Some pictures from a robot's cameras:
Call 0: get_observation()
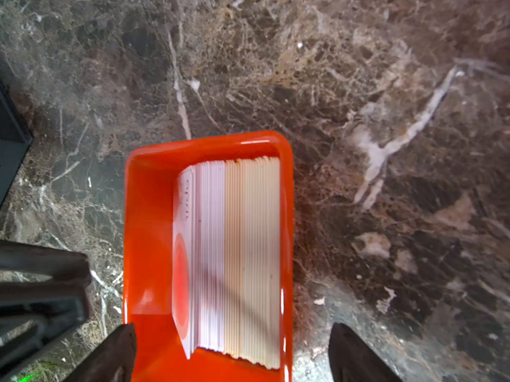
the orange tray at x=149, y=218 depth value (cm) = 14
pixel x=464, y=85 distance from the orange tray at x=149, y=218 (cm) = 17
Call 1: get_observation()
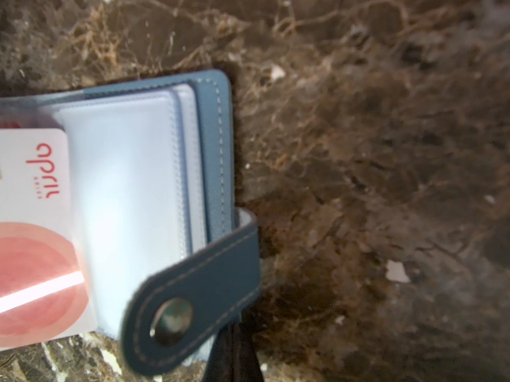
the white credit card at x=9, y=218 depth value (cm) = 8
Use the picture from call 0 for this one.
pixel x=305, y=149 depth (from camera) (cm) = 14
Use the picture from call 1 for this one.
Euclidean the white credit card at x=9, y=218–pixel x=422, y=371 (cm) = 15
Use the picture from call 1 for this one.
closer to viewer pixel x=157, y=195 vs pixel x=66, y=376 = pixel x=157, y=195
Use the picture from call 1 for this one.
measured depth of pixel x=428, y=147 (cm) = 7
